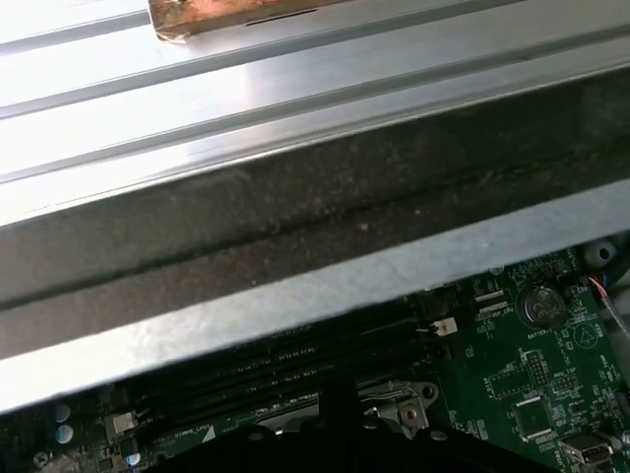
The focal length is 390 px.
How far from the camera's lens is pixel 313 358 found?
0.182 metres

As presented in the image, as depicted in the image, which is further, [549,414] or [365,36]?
[365,36]

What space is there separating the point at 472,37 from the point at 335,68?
0.088 metres

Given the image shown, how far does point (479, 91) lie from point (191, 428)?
0.240 meters

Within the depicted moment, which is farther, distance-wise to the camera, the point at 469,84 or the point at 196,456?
the point at 469,84

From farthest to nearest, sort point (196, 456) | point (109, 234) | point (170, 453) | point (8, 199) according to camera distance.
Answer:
1. point (8, 199)
2. point (170, 453)
3. point (196, 456)
4. point (109, 234)

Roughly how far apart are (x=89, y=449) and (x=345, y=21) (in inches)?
10.40

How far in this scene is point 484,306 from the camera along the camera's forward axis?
19.2cm

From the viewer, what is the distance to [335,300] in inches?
1.65

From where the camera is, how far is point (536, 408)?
185mm

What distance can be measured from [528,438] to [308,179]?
0.656ft

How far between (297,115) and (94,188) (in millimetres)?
121

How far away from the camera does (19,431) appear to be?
0.571 feet

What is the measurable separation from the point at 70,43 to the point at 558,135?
10.74 inches

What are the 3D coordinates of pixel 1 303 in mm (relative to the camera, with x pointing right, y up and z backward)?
(-32, -6, -39)

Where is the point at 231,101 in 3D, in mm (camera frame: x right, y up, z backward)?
(-48, 81, -225)

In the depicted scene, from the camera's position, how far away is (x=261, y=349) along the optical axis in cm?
18.2

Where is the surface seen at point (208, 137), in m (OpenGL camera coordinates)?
(-0.061, 0.059, -0.221)

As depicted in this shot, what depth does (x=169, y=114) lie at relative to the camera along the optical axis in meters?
0.223

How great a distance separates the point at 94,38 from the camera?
0.749 ft

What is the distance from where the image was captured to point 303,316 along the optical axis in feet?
0.136

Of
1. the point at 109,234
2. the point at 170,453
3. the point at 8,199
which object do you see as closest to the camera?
the point at 109,234

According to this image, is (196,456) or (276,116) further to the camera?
(276,116)
